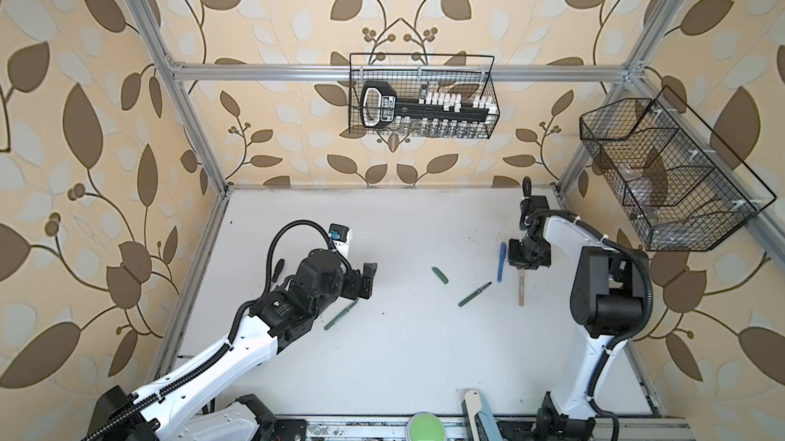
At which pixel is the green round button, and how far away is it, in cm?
(426, 437), 73.3 cm
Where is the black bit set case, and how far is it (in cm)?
(429, 113), 84.6 cm
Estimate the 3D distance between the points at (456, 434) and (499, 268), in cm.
45.1
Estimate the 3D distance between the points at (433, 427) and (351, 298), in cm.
34.2
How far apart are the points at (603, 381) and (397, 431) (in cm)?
41.1
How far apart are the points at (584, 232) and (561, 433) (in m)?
0.37
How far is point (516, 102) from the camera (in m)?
1.01
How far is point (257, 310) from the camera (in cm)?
54.8
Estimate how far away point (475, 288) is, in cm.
97.7
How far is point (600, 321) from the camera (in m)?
0.55
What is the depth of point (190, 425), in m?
0.53
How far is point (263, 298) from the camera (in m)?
0.58
